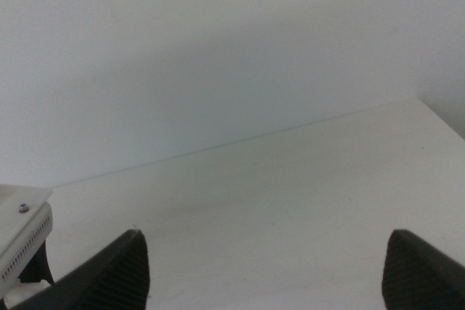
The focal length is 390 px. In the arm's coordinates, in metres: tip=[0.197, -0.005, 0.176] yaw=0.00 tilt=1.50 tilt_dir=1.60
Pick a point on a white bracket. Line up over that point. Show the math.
White bracket: at (5, 232)
Going straight down, the gripper lands: below the image
Gap right in the image ≈ -0.192 m
Gap up in the image ≈ 0.131 m
Image right, in the arm's axes = (cos(yaw), sin(yaw)) = (cos(0.00), sin(0.00)) = (1.000, 0.000)
Image up, in the arm's axes = (-sin(yaw), cos(yaw)) = (0.000, 1.000)
Move = gap right · image right + gap up · image up = -0.192 · (1.000, 0.000) + 0.131 · (0.000, 1.000) = (-0.192, 0.131) m
Goal = tip + move = (0.197, -0.005) + (-0.192, 0.131) = (0.005, 0.126) m
Length of the move = √((-0.192)² + 0.131²) = 0.232 m
Already lined up (within 0.02 m)? 0.232 ≥ 0.02, so no
